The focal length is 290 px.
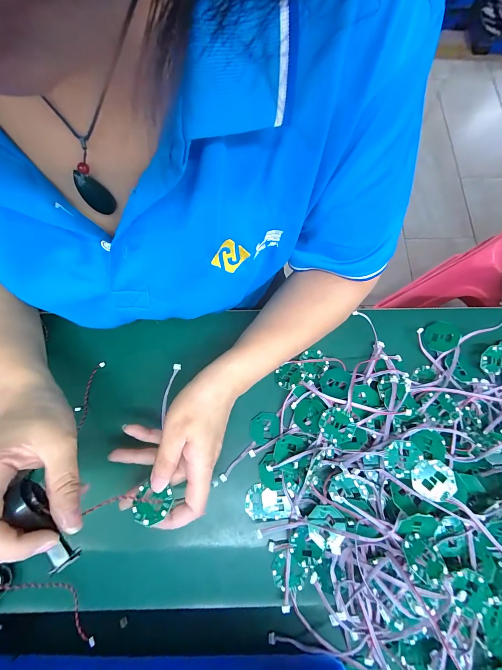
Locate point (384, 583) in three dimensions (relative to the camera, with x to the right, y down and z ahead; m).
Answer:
(0.114, 0.211, 0.245)

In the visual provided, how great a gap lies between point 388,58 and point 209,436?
25.7cm

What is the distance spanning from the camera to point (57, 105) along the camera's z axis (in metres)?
0.136

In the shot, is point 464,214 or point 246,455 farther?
point 464,214

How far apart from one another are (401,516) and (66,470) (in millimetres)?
277

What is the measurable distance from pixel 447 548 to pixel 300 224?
311 millimetres

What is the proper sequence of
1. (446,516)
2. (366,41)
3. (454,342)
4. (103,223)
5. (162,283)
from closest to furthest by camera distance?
(366,41) → (103,223) → (162,283) → (446,516) → (454,342)

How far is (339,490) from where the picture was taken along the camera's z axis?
287 millimetres

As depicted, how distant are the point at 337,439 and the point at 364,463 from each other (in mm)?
34

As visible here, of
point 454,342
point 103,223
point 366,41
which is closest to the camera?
point 366,41

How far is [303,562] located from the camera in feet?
0.899

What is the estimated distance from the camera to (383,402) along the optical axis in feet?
0.997

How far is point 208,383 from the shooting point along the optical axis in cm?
24.2

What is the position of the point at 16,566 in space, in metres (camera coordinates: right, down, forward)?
(-0.223, 0.220, 0.274)

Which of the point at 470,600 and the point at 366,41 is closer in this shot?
the point at 366,41

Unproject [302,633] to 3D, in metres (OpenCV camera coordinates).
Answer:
(0.049, 0.282, 0.272)

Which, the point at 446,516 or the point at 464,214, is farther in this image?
the point at 464,214

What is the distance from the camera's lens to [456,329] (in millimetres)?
331

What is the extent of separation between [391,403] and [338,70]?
27.5cm

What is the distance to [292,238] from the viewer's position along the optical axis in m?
0.234

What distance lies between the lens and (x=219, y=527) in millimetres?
287

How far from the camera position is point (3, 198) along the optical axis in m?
0.147

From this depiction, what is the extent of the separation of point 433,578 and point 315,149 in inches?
12.76
